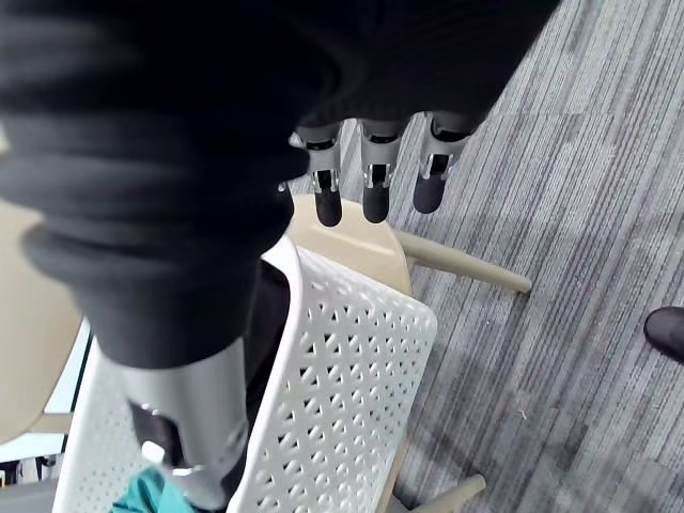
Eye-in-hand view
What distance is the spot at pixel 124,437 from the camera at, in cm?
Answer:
32.1 cm
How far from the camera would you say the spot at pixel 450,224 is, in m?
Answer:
0.647 m
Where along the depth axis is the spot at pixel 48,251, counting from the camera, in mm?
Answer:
51 mm
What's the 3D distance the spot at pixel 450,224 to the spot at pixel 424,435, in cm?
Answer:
39.4 cm
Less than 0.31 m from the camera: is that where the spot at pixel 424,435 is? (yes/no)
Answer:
No
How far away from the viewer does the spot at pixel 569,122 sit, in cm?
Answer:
54.7 cm
